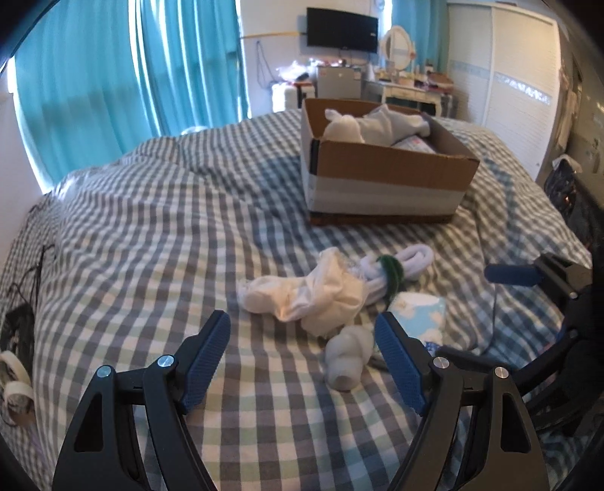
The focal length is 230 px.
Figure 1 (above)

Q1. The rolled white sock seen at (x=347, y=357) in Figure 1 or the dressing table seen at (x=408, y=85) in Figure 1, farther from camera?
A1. The dressing table is the farther one.

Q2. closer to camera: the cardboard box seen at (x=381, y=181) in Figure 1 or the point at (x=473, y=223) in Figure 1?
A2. The cardboard box seen at (x=381, y=181) in Figure 1 is closer.

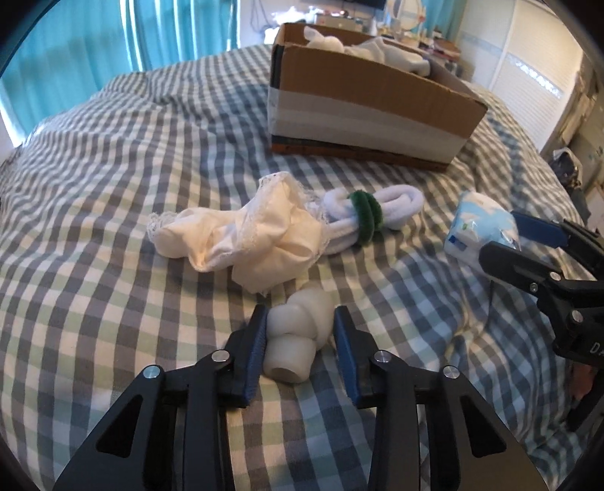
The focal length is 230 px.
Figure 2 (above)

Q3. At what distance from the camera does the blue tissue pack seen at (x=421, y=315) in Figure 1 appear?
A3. Somewhere near 6.5 inches.

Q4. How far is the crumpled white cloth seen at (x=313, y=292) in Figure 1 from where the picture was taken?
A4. 6.2 inches.

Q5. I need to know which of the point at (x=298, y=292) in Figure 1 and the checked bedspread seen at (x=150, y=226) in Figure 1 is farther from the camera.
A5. It would be the checked bedspread seen at (x=150, y=226) in Figure 1.

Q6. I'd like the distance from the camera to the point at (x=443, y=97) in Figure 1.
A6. Around 64.3 inches.

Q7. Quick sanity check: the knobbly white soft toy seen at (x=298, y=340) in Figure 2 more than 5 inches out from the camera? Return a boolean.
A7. false

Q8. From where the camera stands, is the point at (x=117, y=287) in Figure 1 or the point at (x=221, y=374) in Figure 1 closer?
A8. Going with the point at (x=221, y=374) in Figure 1.

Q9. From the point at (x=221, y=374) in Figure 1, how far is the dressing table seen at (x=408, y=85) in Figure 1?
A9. About 97.4 inches, straight-line.

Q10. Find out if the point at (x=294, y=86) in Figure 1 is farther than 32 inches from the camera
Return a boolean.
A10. true

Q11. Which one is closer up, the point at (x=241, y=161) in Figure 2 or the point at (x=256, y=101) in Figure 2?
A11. Closer: the point at (x=241, y=161) in Figure 2

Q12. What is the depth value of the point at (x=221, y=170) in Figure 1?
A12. The point at (x=221, y=170) in Figure 1 sits about 13.6 inches away.

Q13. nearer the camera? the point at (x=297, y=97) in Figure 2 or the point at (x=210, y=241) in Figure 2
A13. The nearer one is the point at (x=210, y=241) in Figure 2.

